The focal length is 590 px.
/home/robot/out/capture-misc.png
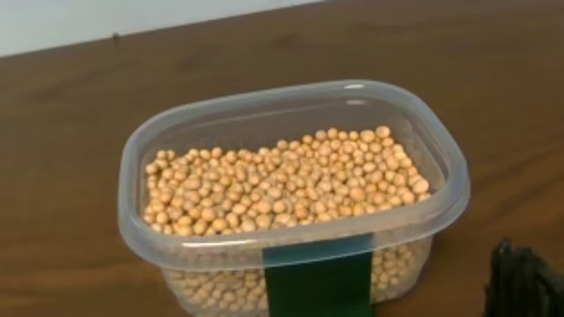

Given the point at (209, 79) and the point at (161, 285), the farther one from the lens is the point at (209, 79).
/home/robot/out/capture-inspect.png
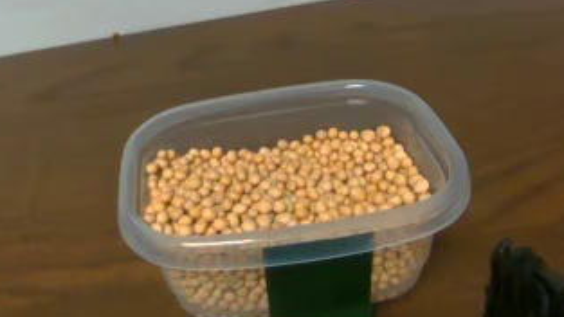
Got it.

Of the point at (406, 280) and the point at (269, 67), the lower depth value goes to the point at (406, 280).
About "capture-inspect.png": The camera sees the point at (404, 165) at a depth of 0.314 m.
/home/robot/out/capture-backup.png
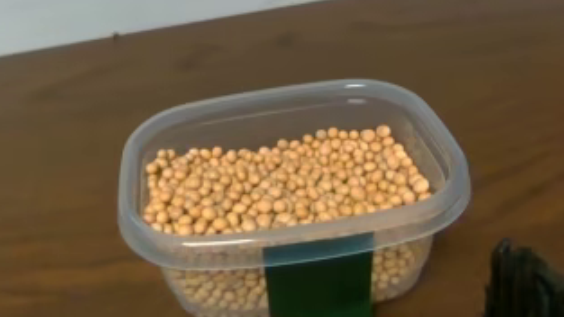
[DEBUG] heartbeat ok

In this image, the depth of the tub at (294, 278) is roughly 0.266 m.
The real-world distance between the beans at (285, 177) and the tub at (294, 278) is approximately 0.058 m.
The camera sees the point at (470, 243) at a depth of 0.336 m.
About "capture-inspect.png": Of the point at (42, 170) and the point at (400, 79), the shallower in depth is the point at (42, 170).
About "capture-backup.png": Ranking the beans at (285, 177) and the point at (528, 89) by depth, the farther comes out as the point at (528, 89).
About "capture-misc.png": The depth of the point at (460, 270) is 0.322 m.
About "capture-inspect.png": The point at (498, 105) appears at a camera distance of 0.441 m.
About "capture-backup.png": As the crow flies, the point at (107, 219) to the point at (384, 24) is 0.327 m.
